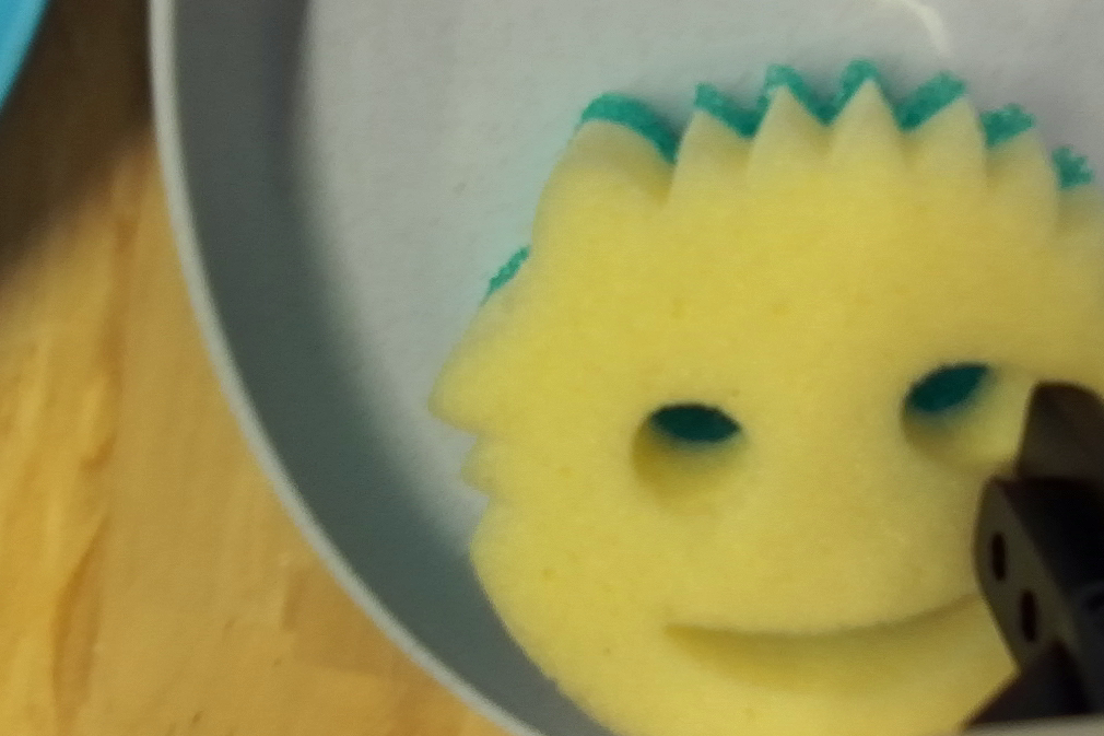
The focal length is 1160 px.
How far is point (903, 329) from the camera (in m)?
0.14
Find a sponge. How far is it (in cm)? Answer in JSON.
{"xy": [819, 268], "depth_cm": 14.2}
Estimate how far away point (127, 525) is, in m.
0.20
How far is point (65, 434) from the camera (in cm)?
19.4
